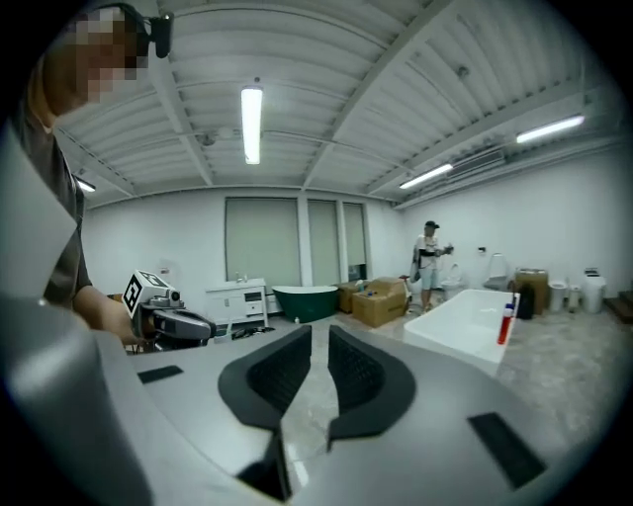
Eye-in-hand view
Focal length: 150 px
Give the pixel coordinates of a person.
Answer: (430,262)
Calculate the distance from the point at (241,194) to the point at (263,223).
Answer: Looks like 81 centimetres.
